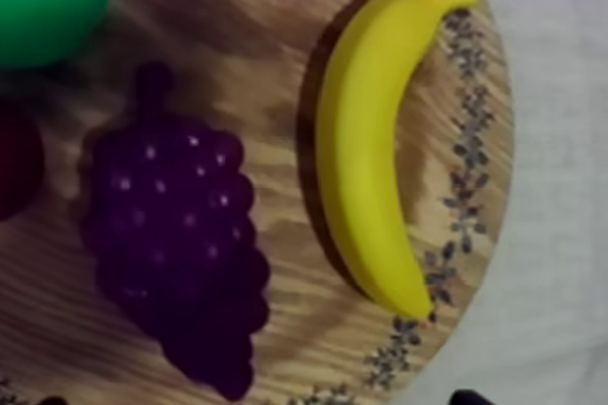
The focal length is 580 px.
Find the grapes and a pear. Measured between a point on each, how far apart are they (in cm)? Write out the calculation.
Grapes: at (177, 249), depth ~ 20.7 cm
Pear: at (21, 23), depth ~ 17.6 cm
Offset in the image plane ~ 9.5 cm
Depth offset = 20.7 - 17.6 = 3.1 cm
Distance = sqrt(offset in the image plane**2 + depth offset**2) = sqrt(9.5**2 + 3.1**2) = 10.0 cm
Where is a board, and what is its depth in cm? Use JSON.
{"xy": [44, 317], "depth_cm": 25.6}
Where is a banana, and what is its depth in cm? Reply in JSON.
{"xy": [382, 143], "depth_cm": 22.6}
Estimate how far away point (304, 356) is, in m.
0.277
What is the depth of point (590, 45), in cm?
27.2
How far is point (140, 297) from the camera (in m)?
0.213
